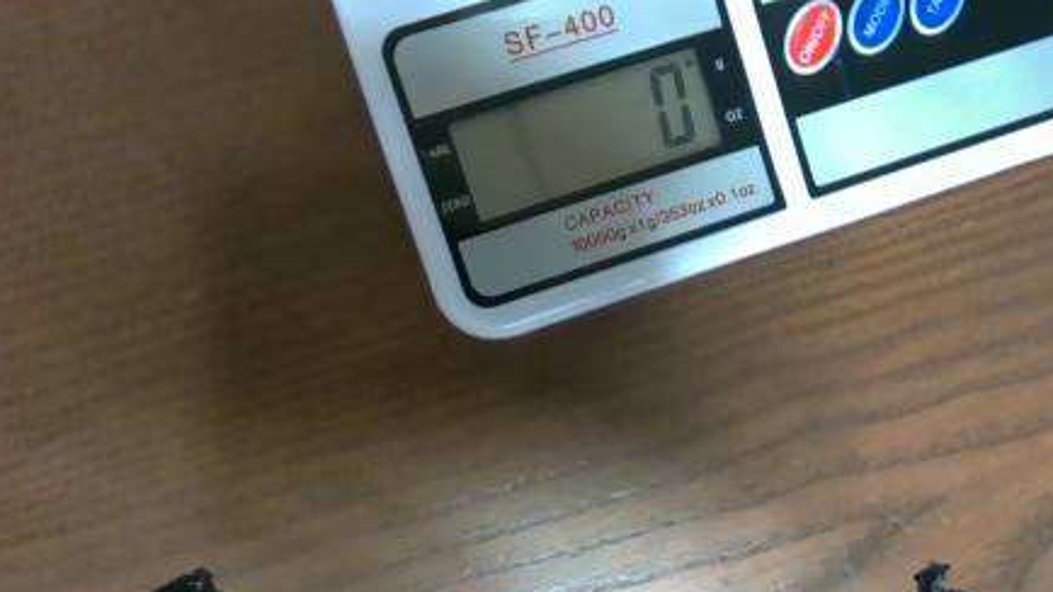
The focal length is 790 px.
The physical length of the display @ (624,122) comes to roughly 5.2 centimeters.
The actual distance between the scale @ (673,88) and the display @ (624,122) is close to 1.2 centimeters.
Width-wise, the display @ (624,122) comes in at 2.0 centimeters.
